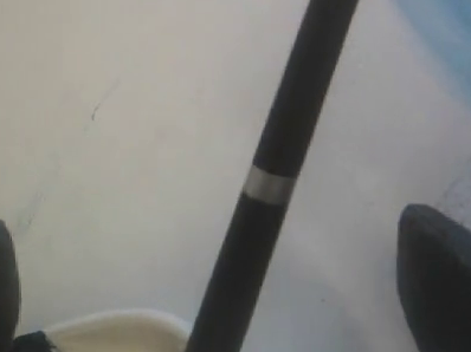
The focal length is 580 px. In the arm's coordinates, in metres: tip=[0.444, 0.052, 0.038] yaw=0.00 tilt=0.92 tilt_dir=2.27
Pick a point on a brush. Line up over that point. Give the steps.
Brush: pixel (302, 92)
Spot straight below the gripper: (299, 270)
Offset right in the picture ≈ 0.026 m
Offset up in the picture ≈ 0.032 m
Picture right, in the arm's axes = (cos(yaw), sin(yaw)) = (cos(0.00), sin(0.00)) = (1.000, 0.000)
Picture up, in the arm's axes = (-sin(yaw), cos(yaw)) = (0.000, 1.000)
Move = offset right × picture right + offset up × picture up = 0.026 × (1.000, 0.000) + 0.032 × (0.000, 1.000) = (0.026, 0.032) m
Target = tip + move = (0.444, 0.052) + (0.026, 0.032) = (0.470, 0.084) m
Distance to move = √(0.026² + 0.032²) = 0.041 m
Lined up before moving (within 0.02 m)? 0.041 ≥ 0.02, so no
